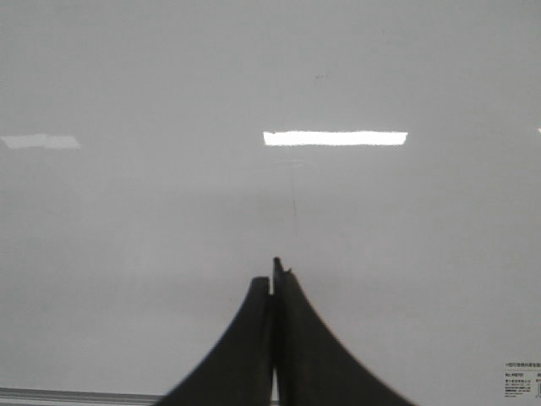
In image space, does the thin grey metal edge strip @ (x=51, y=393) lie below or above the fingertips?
The thin grey metal edge strip @ (x=51, y=393) appears below the fingertips in the image.
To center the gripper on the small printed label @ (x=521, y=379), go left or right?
Right, as far as I can tell.
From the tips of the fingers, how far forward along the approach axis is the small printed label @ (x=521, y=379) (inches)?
Something like 5.7 inches.
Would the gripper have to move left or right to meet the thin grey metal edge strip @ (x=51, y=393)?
From what I can see, left.
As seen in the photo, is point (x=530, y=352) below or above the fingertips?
Point (x=530, y=352) appears below the fingertips in the photo.
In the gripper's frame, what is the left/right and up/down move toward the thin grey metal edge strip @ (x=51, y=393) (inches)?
Move 7.1 inches to the left and 7.9 inches down.
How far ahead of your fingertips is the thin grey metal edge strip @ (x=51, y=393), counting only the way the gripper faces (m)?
0.163 metres ahead.
